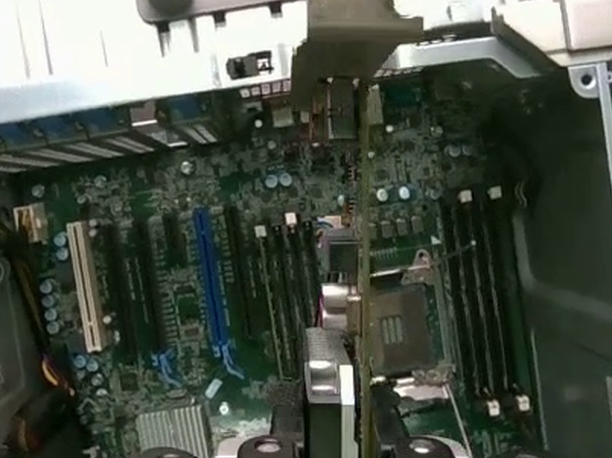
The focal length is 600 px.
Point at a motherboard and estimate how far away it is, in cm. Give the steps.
Location: (189, 257)
Opposite edges: (41, 303), (515, 265)
Span in the image = sqrt((515 - 41)^2 + (303 - 265)^2) = 476 px
Real span ≈ 32.1 cm
Depth = focal length * real span / span in the image = 600 * 32.1 / 476 = 40.5 cm
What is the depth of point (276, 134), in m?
0.40
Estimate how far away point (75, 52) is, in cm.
41.9
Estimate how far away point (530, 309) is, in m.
0.41
